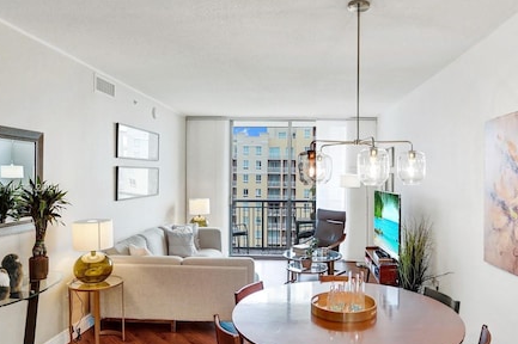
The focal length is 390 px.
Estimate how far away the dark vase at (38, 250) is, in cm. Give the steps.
Opposite edges: (38, 227), (38, 282)
Actual size ~ 40.6 cm
Size in the image = 282 - 227 = 55 px
Depth = focal length * actual size / size in the image = 390 * 40.6 / 55 = 287.9 cm
